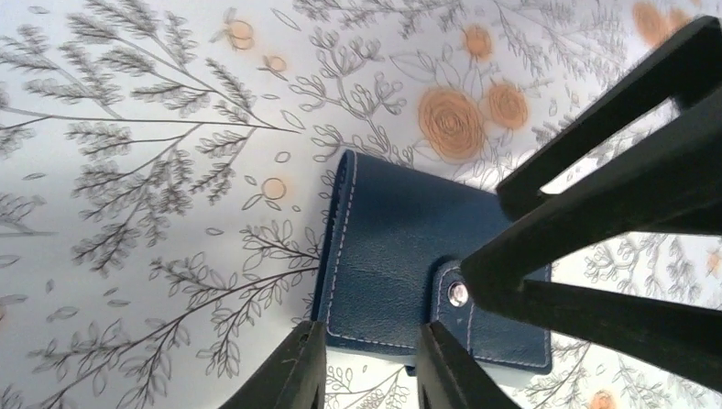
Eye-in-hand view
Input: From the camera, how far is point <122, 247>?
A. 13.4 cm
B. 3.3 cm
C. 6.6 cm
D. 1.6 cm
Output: A
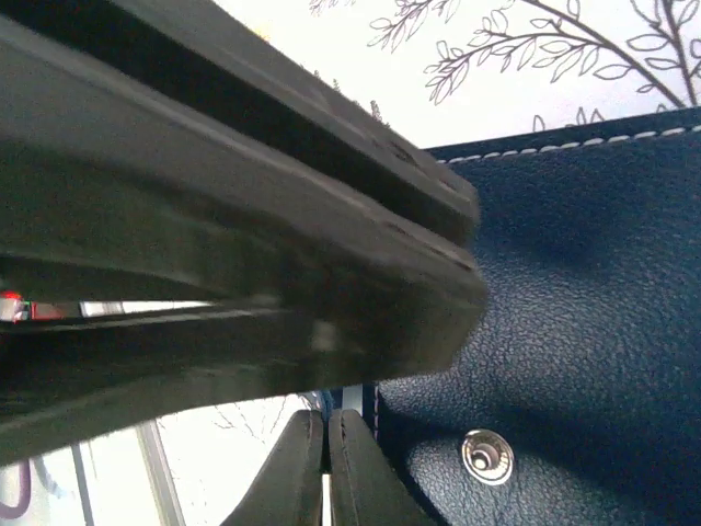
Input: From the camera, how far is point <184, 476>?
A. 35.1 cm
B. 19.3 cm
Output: B
